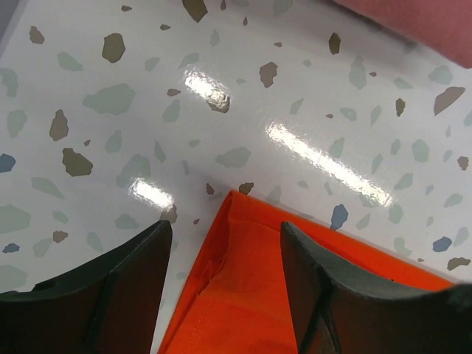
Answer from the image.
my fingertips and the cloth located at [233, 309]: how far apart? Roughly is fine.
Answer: 4in
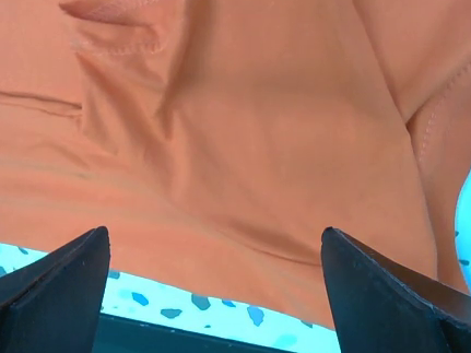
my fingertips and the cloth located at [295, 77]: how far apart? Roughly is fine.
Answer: 4in
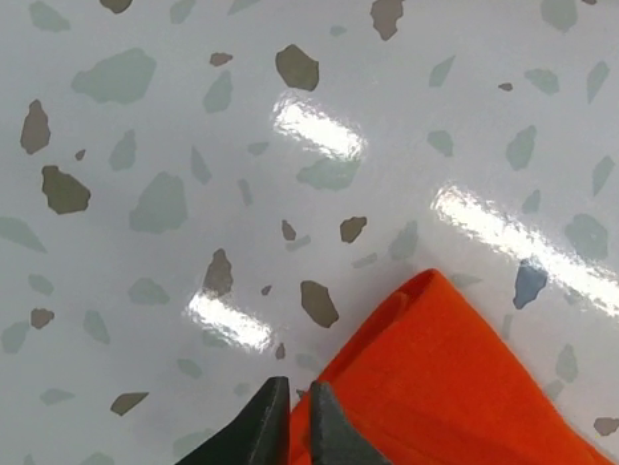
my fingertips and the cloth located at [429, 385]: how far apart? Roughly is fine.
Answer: 3in
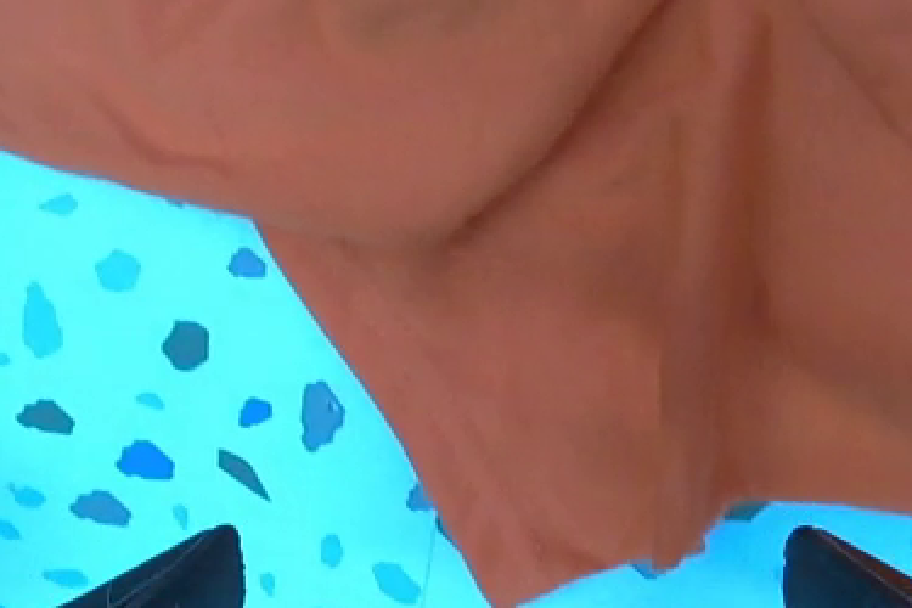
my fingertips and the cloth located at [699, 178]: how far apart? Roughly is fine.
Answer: 4in
